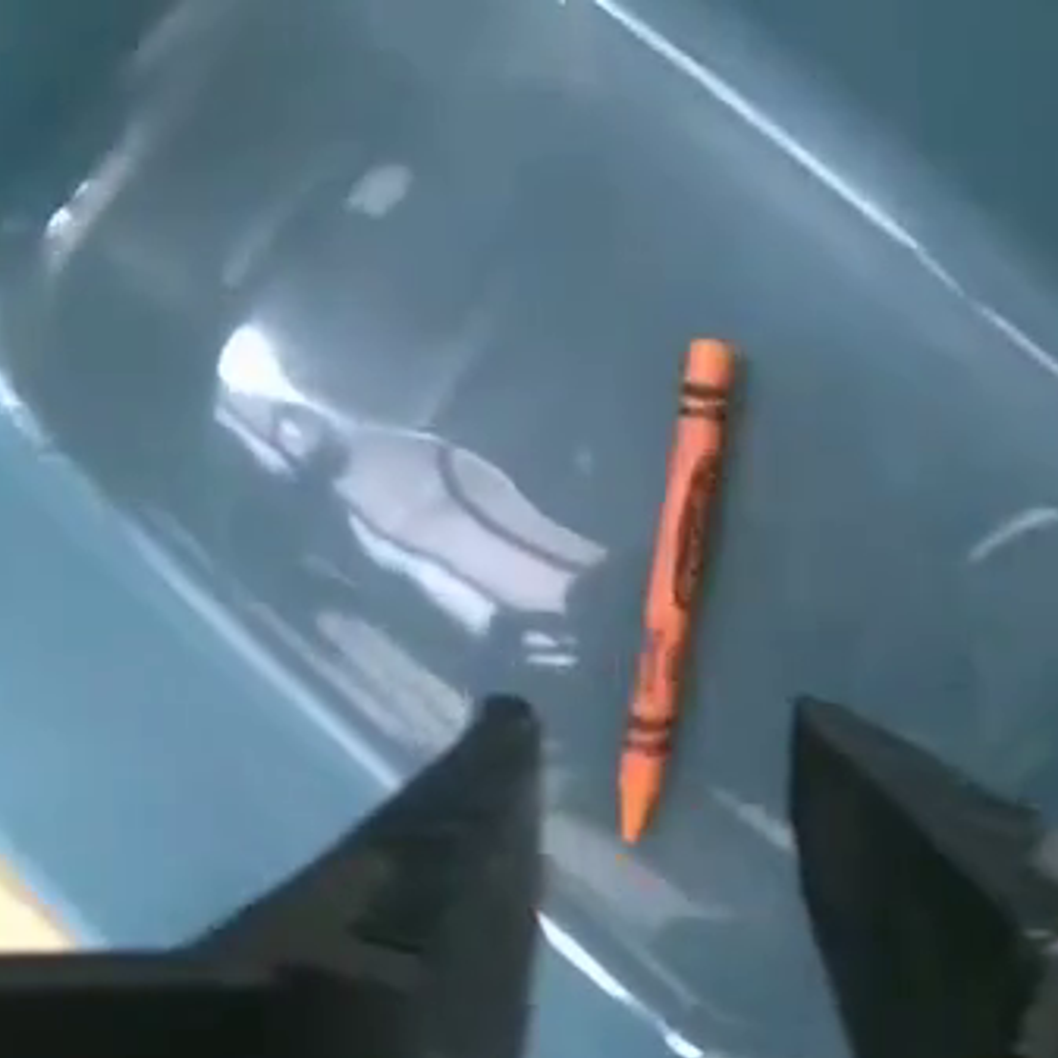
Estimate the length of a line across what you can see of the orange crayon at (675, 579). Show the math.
Physical size ~ 9.4 cm
Edges: (631, 839), (716, 344)
Apparent size = sqrt((716 - 631)**2 + (839 - 344)**2) = 502 px
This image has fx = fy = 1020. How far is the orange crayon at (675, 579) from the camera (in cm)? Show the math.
Distance from the camera = focal length * physical size / apparent size = 1020 * 9.4 / 502 = 19.1 cm
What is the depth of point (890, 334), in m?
0.188
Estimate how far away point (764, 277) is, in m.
0.190
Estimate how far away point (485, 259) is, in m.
0.198
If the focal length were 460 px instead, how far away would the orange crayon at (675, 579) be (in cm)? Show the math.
Distance from the camera = focal length * physical size / apparent size = 460 * 9.4 / 502 = 8.6 cm
